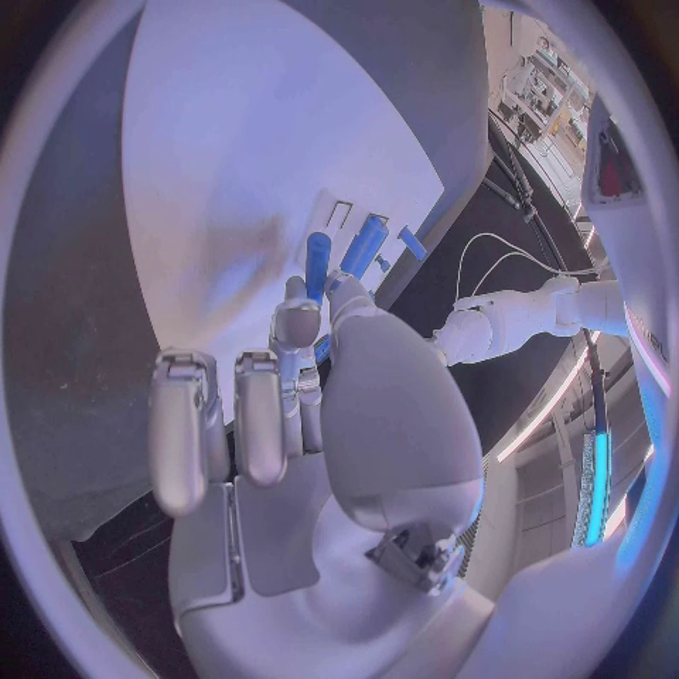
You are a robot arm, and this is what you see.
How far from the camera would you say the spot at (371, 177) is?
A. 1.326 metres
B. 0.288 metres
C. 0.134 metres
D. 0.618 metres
C. 0.134 metres
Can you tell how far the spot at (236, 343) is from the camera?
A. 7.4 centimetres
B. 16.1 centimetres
B. 16.1 centimetres
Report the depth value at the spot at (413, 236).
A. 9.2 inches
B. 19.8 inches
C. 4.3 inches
A. 9.2 inches
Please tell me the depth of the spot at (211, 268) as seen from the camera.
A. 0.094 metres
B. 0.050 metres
A. 0.094 metres
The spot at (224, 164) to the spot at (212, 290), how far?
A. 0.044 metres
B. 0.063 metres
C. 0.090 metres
B. 0.063 metres
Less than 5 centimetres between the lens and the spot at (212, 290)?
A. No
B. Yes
A. No
